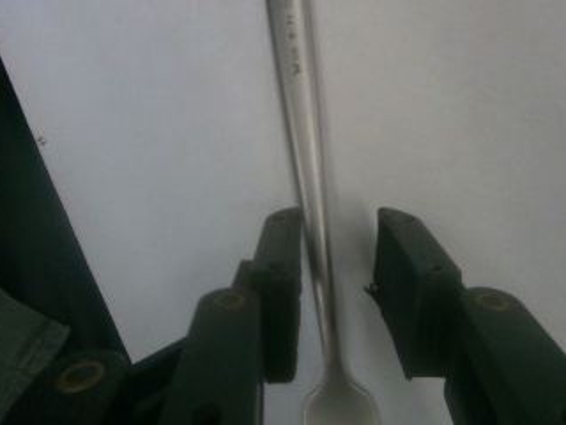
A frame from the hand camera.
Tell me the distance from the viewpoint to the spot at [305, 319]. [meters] Approximately 0.124 meters.
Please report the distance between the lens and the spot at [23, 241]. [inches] Approximately 7.0 inches.
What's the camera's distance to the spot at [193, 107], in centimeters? Approximately 12.8 centimeters.
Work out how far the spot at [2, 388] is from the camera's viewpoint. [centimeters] Approximately 18.2 centimeters.
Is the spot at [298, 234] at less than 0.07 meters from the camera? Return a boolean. False
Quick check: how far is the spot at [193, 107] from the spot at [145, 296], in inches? Approximately 2.5 inches.
